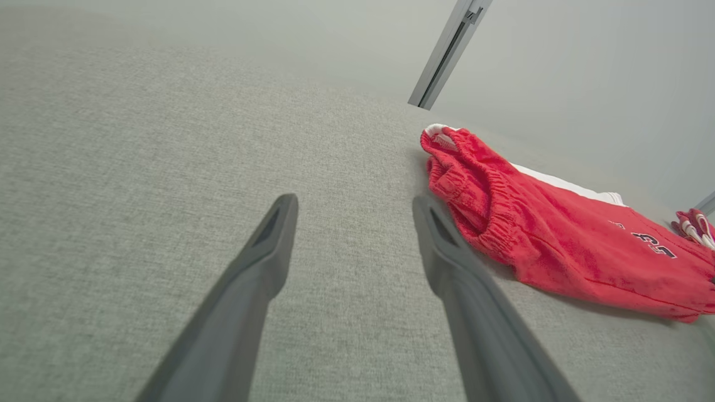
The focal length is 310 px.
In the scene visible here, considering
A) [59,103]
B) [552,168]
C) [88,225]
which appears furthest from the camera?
[552,168]

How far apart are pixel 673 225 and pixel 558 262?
40.4 cm

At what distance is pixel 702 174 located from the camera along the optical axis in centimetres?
87.2

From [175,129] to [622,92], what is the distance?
964 millimetres

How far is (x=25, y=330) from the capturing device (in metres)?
0.119

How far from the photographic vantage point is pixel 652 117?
0.763 metres

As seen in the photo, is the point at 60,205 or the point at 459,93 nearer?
the point at 60,205

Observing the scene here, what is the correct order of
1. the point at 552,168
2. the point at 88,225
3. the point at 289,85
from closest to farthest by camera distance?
the point at 88,225 < the point at 289,85 < the point at 552,168

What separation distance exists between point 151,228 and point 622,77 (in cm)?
97.7

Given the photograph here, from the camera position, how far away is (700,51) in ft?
2.127

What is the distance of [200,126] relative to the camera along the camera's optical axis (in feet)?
0.754

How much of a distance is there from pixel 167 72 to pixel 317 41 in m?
0.446

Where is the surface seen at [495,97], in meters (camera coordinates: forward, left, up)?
(0.744, -0.343, 0.257)

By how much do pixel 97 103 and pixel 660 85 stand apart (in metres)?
1.080

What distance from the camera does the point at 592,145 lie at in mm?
821

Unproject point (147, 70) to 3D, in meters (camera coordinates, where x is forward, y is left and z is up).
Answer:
(0.265, 0.184, 0.115)

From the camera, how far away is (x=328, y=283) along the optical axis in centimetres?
17.4

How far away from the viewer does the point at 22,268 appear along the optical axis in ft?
0.431

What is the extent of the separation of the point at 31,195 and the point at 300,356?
0.158 metres

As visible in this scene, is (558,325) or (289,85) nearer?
(558,325)

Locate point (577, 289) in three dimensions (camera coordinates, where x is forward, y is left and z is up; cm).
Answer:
(21.7, -15.7, -6.4)

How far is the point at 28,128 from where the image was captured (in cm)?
18.0

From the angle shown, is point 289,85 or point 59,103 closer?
point 59,103
